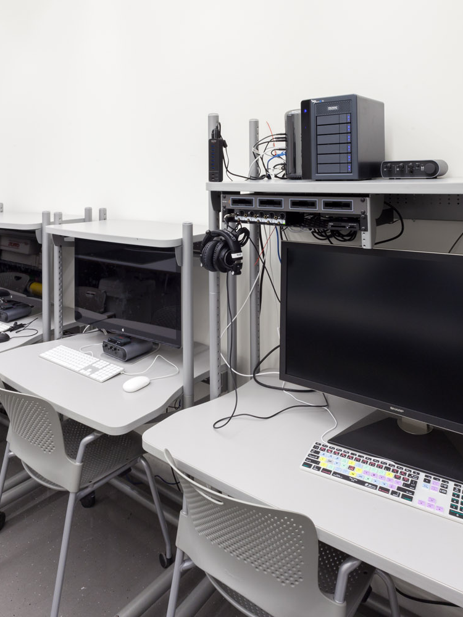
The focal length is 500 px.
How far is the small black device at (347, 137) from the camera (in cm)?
139.9
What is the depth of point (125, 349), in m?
2.164
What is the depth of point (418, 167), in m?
1.389
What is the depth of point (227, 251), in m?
1.606
